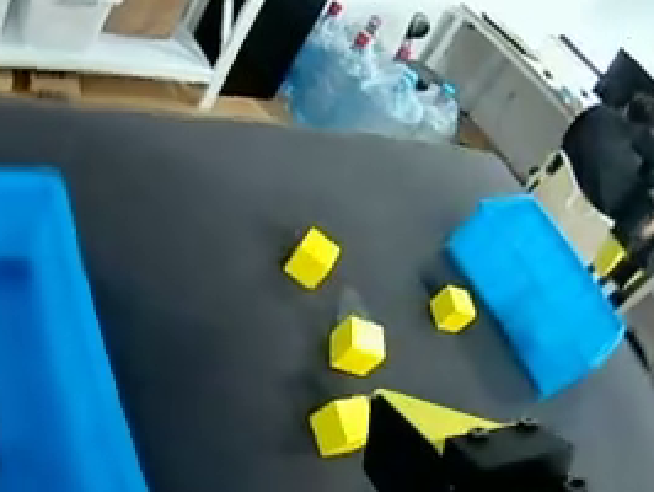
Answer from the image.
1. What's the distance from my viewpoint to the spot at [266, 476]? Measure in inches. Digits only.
11.9
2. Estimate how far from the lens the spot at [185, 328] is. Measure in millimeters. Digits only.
337
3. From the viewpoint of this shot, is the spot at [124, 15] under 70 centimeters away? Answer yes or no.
no
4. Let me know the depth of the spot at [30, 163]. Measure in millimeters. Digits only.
343
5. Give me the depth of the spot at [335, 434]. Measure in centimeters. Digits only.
32.6
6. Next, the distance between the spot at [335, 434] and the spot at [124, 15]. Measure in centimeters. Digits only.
165.2
